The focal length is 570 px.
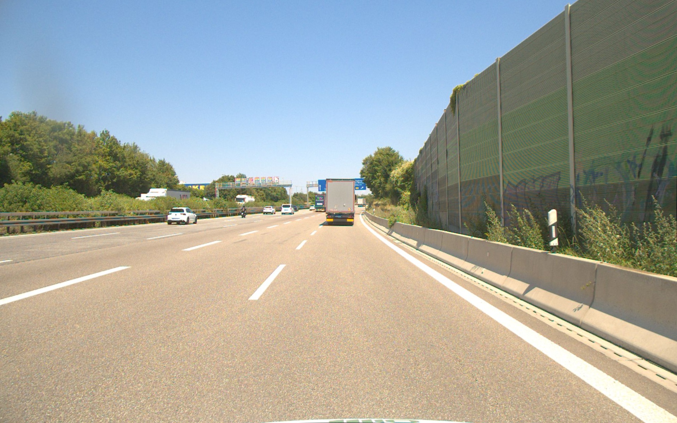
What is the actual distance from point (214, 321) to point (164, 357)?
1.87 metres

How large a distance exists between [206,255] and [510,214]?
10.1m

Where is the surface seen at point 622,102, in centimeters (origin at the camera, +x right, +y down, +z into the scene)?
(481, -173, 984)

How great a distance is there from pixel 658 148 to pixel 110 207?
42806mm

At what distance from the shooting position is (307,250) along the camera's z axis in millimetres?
20910

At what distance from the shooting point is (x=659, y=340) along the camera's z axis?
5.96m

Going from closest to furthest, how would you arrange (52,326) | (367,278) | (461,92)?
(52,326) < (367,278) < (461,92)

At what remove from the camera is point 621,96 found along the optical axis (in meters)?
9.91

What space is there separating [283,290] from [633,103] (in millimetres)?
6865

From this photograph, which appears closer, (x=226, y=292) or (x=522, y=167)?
(x=226, y=292)

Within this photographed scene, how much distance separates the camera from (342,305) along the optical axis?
29.8 feet

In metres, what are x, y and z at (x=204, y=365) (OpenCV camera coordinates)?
(-1.40, 1.50, 5.71)

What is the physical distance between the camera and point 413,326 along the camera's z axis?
7528 millimetres

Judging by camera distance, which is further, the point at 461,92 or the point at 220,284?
the point at 461,92

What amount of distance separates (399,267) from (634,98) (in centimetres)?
720

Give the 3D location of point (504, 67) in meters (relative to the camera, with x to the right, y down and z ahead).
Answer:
(4.30, -3.60, 15.30)

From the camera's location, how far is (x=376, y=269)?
47.3 ft

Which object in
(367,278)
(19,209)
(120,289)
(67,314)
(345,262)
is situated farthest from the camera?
(19,209)

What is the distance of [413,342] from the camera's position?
660cm

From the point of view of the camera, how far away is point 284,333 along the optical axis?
702 cm

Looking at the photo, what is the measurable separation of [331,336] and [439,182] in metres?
21.2

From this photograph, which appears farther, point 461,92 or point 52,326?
point 461,92

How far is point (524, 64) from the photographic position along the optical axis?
1397cm
